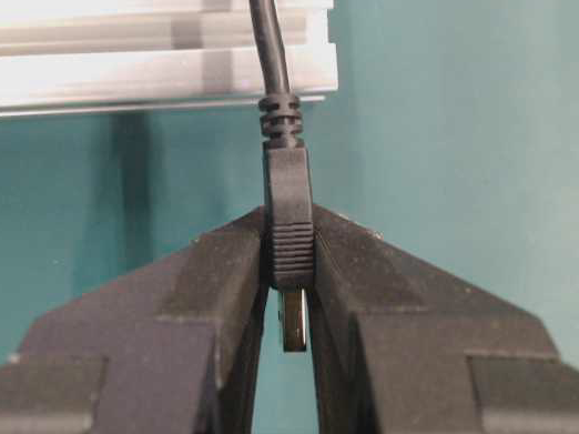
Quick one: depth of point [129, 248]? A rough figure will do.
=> The depth is 18 centimeters.
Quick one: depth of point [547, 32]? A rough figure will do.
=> The depth is 20 centimeters.
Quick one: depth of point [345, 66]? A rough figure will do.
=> The depth is 19 centimeters.
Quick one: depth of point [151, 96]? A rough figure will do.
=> The depth is 16 centimeters.
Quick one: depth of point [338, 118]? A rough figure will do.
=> The depth is 19 centimeters.
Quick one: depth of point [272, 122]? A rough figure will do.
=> The depth is 14 centimeters.
